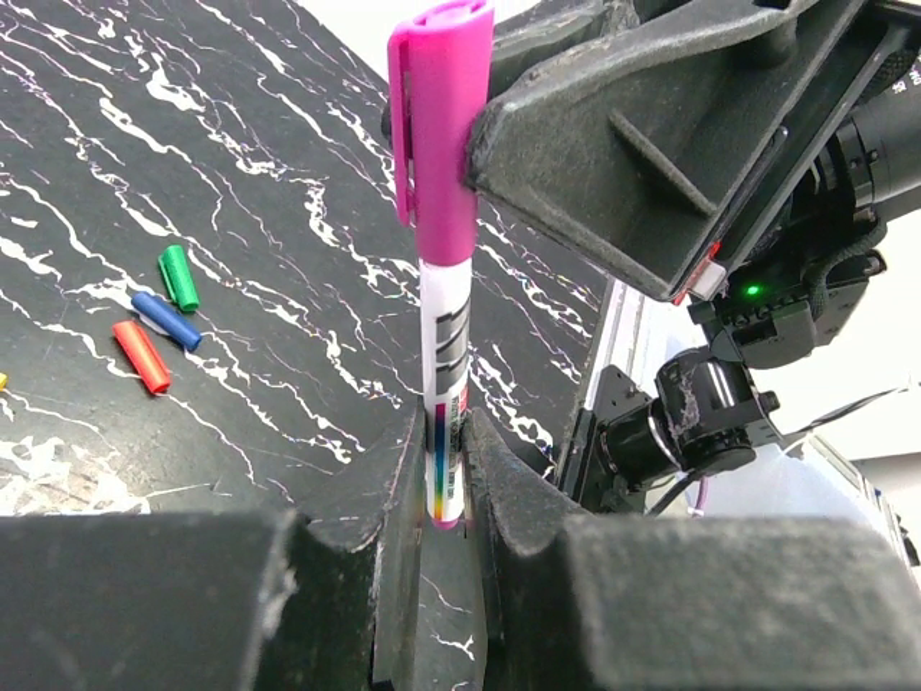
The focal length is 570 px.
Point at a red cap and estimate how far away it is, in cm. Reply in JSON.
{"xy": [133, 337], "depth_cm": 30.2}
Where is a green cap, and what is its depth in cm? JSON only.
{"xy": [174, 267], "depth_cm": 33.8}
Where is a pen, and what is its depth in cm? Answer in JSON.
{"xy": [439, 51], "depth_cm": 7.5}
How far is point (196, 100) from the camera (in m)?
0.429
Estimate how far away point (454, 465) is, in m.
0.146
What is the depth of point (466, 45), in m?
0.075
